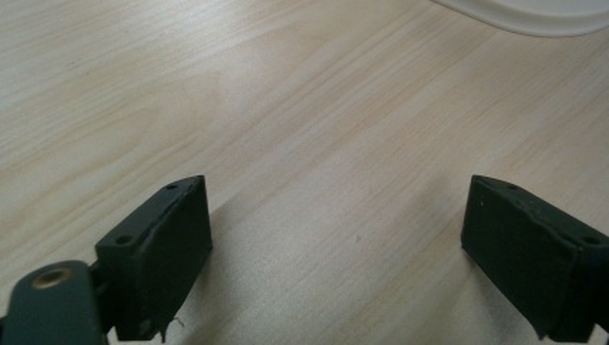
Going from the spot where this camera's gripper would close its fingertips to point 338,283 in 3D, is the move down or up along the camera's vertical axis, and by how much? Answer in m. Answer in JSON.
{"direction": "down", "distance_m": 0.027}

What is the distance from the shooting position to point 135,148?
12.4 centimetres

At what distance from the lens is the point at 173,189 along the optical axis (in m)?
0.083

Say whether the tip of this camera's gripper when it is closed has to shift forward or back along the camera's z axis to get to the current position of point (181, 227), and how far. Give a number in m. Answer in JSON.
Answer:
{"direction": "back", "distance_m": 0.038}

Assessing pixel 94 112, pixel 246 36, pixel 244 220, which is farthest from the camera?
pixel 246 36

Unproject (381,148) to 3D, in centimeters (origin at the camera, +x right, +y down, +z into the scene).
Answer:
(3.0, -0.9, 12.1)

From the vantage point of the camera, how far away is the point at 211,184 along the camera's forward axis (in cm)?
11.6

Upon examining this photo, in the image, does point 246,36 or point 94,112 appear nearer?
point 94,112

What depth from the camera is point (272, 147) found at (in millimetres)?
123

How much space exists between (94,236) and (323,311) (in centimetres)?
8.2

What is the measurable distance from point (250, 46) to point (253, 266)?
4.08 inches

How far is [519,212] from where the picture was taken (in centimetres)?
7.1

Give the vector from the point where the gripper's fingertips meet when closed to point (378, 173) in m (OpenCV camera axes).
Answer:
(0.018, -0.007, 0.002)

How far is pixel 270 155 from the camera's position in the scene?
0.396 ft

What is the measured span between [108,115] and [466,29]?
17.2cm

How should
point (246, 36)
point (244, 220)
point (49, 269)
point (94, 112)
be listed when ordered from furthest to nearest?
point (246, 36) → point (94, 112) → point (244, 220) → point (49, 269)

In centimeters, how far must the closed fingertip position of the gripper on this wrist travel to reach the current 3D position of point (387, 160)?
2.5

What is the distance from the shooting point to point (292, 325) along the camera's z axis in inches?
3.58

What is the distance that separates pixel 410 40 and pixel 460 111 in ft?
0.151

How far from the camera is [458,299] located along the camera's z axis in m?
0.093

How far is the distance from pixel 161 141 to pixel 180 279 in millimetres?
69

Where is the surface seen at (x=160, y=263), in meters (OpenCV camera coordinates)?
(-0.031, 0.020, 0.067)

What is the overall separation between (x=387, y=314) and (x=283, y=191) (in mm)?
52

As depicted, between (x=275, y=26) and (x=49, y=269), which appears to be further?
(x=275, y=26)

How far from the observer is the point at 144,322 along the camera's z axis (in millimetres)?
62

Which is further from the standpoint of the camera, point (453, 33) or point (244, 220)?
point (453, 33)

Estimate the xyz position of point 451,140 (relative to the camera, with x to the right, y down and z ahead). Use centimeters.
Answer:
(5.8, -1.3, 12.2)
